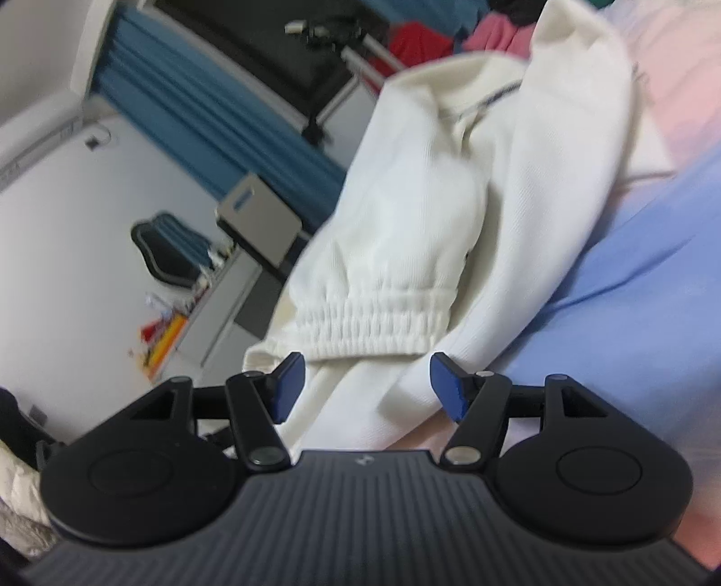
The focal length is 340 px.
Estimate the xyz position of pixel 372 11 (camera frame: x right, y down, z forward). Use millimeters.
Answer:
(26, -1317, 1233)

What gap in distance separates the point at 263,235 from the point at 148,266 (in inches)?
28.98

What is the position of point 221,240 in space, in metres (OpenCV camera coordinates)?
(-0.902, -0.260, 1.933)

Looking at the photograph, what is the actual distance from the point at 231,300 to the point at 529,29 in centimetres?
163.8

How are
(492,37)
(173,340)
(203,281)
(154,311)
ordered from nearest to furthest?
1. (492,37)
2. (173,340)
3. (154,311)
4. (203,281)

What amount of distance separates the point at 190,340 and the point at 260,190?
734 millimetres

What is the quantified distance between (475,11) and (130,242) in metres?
2.048

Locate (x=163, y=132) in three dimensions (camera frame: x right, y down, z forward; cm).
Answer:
(-136.4, -100.3, 177.2)

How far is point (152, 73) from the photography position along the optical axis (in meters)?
1.477

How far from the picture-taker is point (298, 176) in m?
1.830

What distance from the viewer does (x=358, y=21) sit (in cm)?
101.7

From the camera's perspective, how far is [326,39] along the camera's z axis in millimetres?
861

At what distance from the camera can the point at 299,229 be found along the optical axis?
1.568 metres

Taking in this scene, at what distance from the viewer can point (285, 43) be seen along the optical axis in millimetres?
1478

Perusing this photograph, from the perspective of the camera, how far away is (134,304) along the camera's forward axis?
1.392 m

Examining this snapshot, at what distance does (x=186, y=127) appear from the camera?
69.65 inches

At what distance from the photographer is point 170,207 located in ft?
5.857

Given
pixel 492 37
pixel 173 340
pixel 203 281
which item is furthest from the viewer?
pixel 203 281

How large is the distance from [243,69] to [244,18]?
338 mm

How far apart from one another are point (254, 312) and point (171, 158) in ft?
4.083

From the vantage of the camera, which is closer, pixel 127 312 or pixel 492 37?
pixel 492 37

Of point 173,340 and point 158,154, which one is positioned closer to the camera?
point 173,340

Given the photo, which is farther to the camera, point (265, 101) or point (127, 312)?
point (265, 101)
